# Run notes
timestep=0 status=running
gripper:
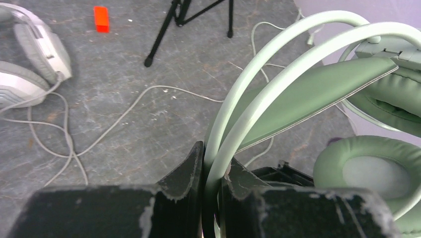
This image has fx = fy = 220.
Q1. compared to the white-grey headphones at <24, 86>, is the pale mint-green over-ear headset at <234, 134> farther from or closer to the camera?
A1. Closer.

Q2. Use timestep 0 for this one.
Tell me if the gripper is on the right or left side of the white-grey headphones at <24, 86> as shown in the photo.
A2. Right.

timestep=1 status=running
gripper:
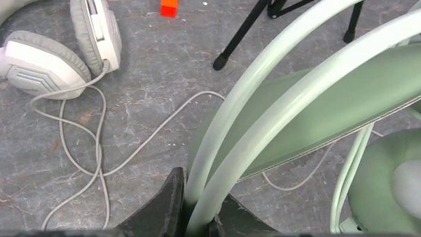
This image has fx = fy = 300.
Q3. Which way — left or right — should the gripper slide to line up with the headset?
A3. Left.

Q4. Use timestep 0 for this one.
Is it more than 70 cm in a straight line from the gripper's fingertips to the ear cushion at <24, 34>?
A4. Nope.

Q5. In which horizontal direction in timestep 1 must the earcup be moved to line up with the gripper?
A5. Right.

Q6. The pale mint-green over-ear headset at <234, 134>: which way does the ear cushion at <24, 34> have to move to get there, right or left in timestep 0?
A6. Right.

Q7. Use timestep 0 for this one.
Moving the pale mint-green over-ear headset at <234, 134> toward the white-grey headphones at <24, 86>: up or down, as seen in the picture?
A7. Up.

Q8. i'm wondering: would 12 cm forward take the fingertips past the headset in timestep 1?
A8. Nope.

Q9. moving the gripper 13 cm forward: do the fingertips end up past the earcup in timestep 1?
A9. Nope.

